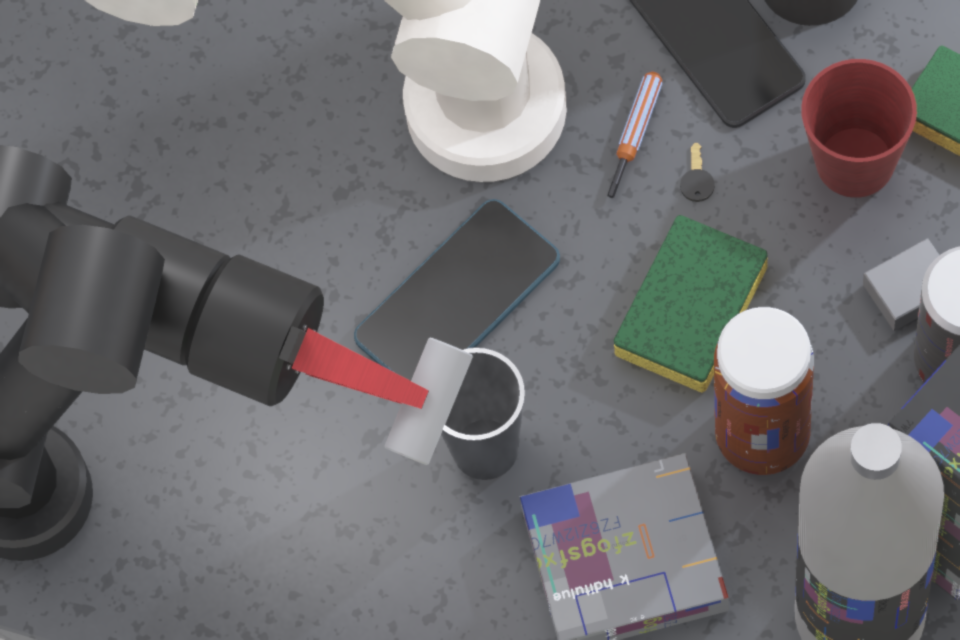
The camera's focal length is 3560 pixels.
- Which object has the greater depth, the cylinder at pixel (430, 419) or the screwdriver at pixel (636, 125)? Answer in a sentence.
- I think the screwdriver.
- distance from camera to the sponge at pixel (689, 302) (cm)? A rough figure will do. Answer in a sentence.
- The camera is 246 cm from the sponge at pixel (689, 302).
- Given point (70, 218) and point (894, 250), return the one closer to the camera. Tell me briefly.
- Going with point (70, 218).
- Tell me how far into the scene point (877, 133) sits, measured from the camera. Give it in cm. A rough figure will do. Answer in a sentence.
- That's 253 cm.
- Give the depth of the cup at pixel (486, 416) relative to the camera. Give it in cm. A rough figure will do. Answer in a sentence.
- The cup at pixel (486, 416) sits about 246 cm away.
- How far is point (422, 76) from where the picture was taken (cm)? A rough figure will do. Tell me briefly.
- Depth: 242 cm.
